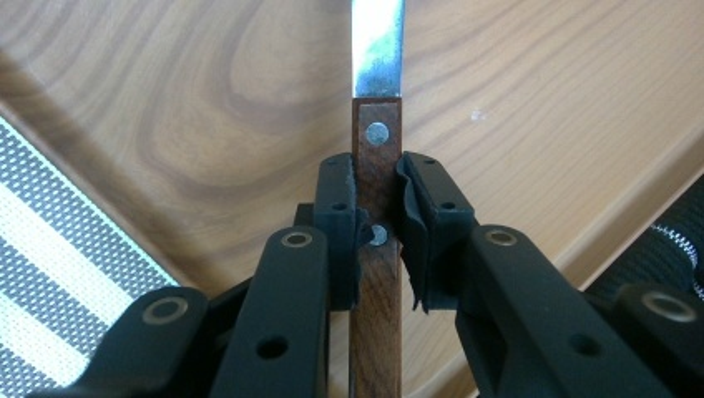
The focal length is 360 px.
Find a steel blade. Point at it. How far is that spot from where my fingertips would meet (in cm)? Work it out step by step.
Where the fingertips would meet: at (384, 219), depth ≈ 11.2 cm
Steel blade: at (377, 43), depth ≈ 9.3 cm
Ahead = object depth − fingertip depth = 9.3 − 11.2 = -1.9 cm
Right of the fingertips ≈ -0.4 cm
Down from the fingertips ≈ -4.7 cm
Total distance = √(ahead² + right² + down²) = √((-1.9)² + (-0.4)² + (-4.7)²) = 5.1 cm
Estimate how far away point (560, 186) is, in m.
0.153
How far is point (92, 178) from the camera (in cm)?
9.9
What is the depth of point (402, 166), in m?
0.100
